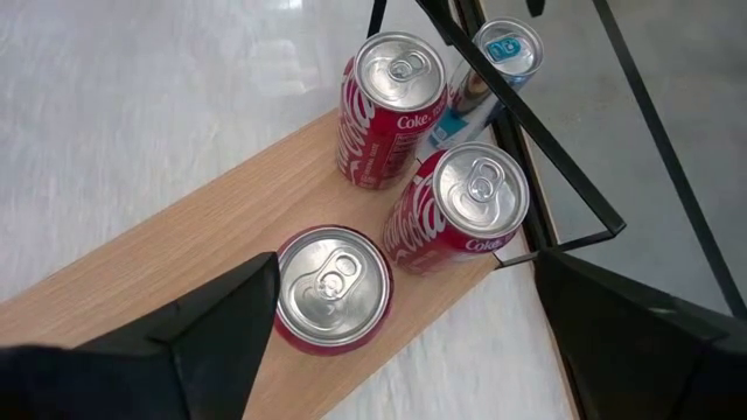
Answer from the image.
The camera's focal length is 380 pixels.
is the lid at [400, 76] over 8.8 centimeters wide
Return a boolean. False
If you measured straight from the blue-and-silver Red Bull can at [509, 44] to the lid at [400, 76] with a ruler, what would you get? 11.8 centimeters.
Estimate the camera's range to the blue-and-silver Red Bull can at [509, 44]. 27.9 centimeters.
